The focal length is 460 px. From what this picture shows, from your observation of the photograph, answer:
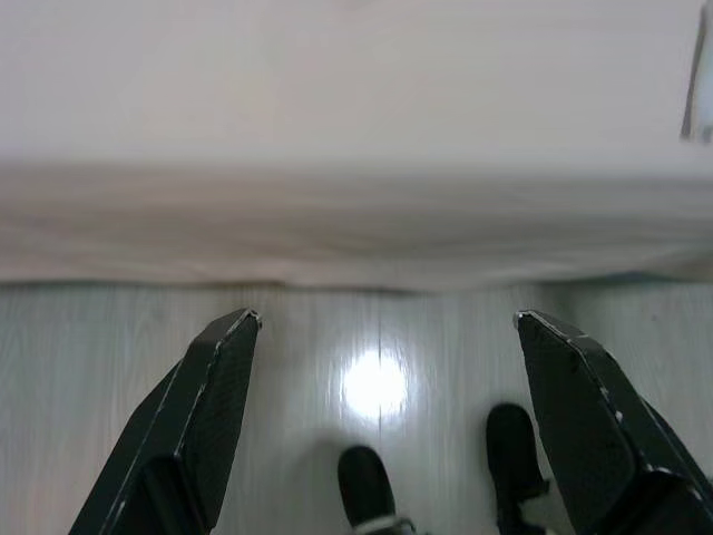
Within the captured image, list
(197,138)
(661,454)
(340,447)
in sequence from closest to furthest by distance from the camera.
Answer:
1. (661,454)
2. (197,138)
3. (340,447)

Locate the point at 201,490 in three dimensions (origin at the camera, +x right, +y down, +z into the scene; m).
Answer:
(-0.026, 0.037, 0.074)

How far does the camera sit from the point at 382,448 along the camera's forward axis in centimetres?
62.0

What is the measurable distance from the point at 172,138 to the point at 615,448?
1.038ft

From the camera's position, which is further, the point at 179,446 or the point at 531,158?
the point at 531,158

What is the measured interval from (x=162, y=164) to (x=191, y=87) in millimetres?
58

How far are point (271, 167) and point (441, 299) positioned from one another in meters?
0.41

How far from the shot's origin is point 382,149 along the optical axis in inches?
12.56

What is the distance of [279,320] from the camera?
2.159ft

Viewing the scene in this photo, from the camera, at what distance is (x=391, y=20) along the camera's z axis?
332mm

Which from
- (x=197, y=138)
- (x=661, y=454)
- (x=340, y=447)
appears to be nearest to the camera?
(x=661, y=454)

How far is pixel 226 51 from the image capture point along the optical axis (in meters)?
0.32

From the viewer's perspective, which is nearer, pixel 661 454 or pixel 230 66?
pixel 661 454

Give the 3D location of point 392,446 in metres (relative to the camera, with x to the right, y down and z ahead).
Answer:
(0.046, 0.247, 0.623)

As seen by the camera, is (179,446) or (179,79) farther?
(179,79)

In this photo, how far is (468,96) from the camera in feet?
1.06

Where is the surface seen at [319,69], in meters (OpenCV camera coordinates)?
(-0.028, -0.141, 0.323)

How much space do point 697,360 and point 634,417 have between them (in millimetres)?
770

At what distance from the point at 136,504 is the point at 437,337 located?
0.62m

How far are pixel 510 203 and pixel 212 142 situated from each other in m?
0.23

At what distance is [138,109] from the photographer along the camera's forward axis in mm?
311

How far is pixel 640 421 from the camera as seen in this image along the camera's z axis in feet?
0.23

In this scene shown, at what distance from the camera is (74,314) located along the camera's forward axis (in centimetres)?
64.4
